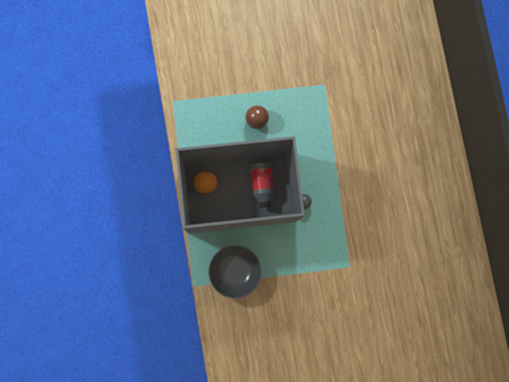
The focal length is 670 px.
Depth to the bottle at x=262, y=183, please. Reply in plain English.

1.81 m from the camera.

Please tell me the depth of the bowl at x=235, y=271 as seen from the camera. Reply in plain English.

Somewhere near 1.84 m.

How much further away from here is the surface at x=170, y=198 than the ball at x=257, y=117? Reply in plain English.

Around 0.66 m deeper.

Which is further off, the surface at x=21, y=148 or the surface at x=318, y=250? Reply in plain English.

the surface at x=21, y=148

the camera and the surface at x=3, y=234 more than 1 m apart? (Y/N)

Y

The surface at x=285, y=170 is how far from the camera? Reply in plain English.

Roughly 1.88 m.

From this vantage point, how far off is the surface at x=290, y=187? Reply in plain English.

1.84 m, roughly.

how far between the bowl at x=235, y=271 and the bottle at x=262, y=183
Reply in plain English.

Around 0.26 m.

